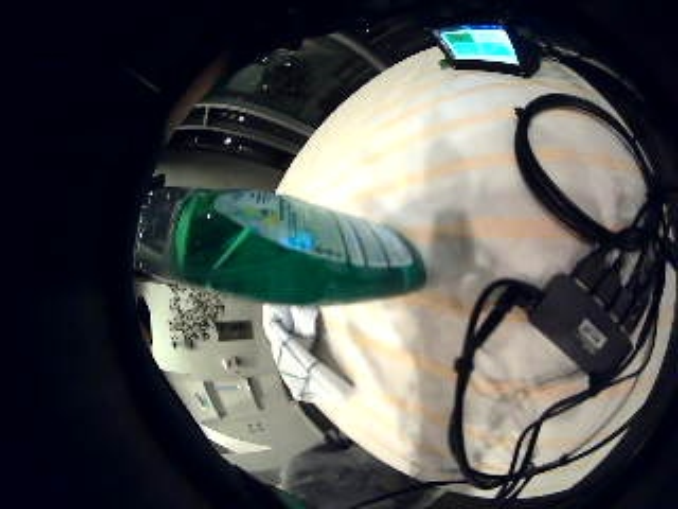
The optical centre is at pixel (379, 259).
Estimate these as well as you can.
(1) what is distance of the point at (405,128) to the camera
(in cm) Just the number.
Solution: 17.3
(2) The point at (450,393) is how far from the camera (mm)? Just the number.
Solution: 108
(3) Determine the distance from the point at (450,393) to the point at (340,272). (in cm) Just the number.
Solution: 14.3
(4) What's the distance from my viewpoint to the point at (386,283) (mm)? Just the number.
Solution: 105
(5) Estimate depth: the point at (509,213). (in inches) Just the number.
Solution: 3.7
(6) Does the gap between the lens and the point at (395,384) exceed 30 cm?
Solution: no
